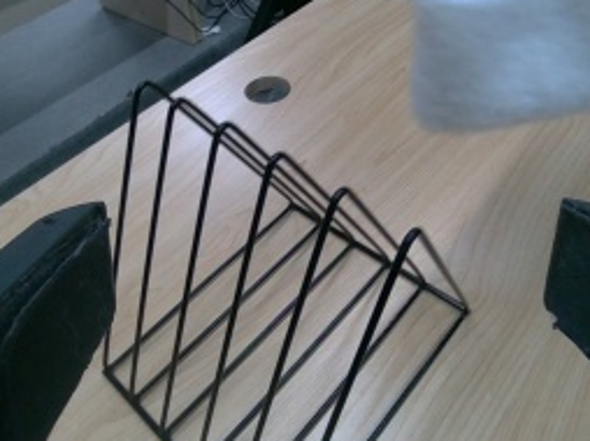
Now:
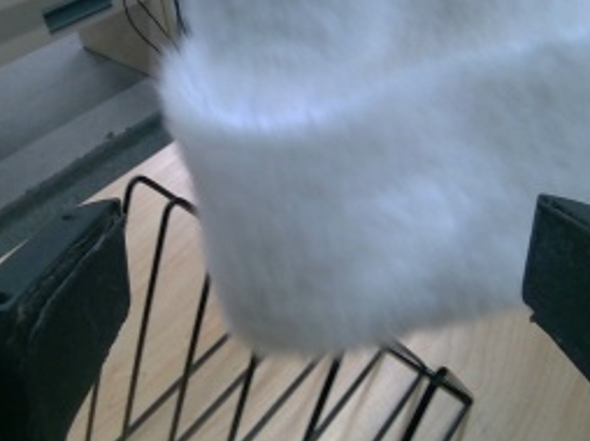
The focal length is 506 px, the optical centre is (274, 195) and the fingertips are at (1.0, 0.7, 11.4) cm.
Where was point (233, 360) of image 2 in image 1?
[226, 291]
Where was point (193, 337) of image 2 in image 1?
[190, 270]
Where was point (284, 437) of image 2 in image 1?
[270, 360]
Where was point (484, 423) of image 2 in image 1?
[478, 332]
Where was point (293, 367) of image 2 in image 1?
[279, 301]
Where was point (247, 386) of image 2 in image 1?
[234, 316]
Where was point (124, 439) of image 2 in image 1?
[138, 346]
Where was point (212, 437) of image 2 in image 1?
[208, 353]
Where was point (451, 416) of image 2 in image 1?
[446, 327]
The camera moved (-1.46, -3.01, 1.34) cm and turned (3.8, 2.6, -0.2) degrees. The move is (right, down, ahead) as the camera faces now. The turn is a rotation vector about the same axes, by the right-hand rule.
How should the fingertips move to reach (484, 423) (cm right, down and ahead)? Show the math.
Match in image 1: (478, 332)
Lens distortion: small
With the camera's turn undone = (478, 332) rotated by (-3.8, -2.6, 0.2) degrees = (455, 367)
Parallax in y = 367 − 423 = -56 px
Pixels from centre = 367 − 195 = 172 px
Depth = (focal length × move down − pixels from centre × move ahead) / parallax = (506 × (-3.01) − 172 × 1.34) / (-56) = (-1523.06 − 230.48) / (-56) = -1753.54 / (-56) = 31.3 cm
Right of the camera ≈ 13.0 cm
Down from the camera ≈ 14.2 cm
Offset = (right, down, depth) − fingertips = (13.0, 14.2, 31.3) − (1.0, 0.7, 11.4) = (12.0, 13.5, 19.9) cm
If I closed now, would that point be between the fingertips? no
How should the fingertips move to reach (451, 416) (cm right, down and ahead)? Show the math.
Match in image 1: (446, 327)
Lens distortion: small
With the camera's turn undone = (446, 327) rotated by (-3.8, -2.6, 0.2) degrees = (423, 362)
Parallax in y = 362 − 416 = -54 px
Pixels from centre = 362 − 195 = 167 px
Depth = (focal length × move down − pixels from centre × move ahead) / parallax = (506 × (-3.01) − 167 × 1.34) / (-54) = (-1523.06 − 223.78) / (-54) = -1746.84 / (-54) = 32.3 cm
Right of the camera ≈ 11.4 cm
Down from the camera ≈ 14.2 cm
Offset = (right, down, depth) − fingertips = (11.4, 14.2, 32.3) − (1.0, 0.7, 11.4) = (10.4, 13.5, 20.9) cm
If I closed now, would that point be between the fingertips? no
